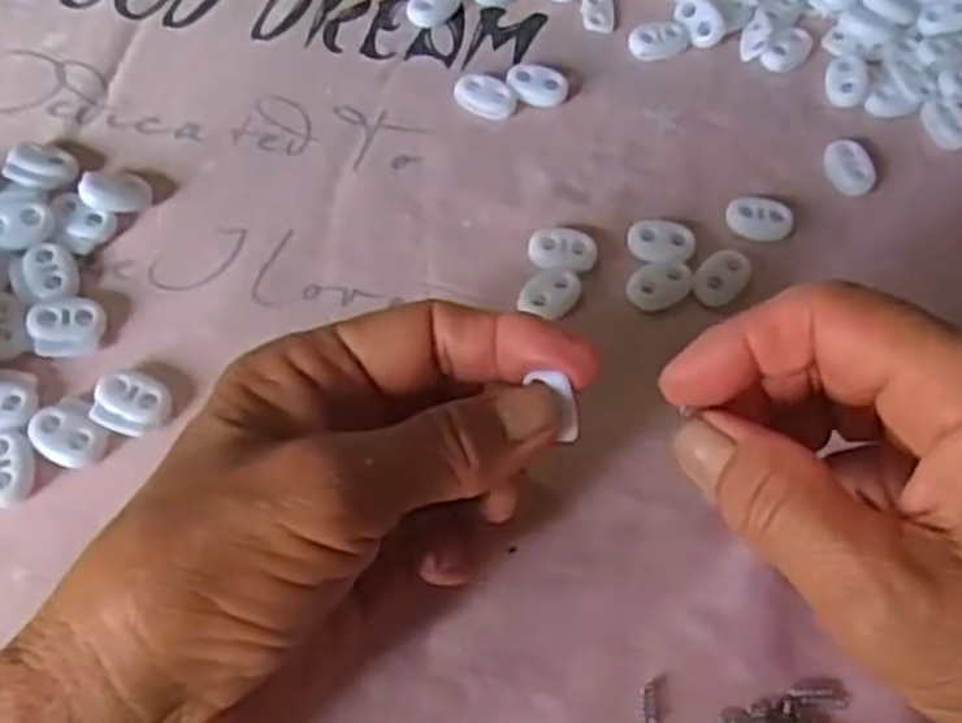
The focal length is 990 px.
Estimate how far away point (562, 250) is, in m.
0.324
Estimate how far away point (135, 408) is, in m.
0.287
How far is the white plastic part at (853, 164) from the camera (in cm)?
35.1
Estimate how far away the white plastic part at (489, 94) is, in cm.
35.5
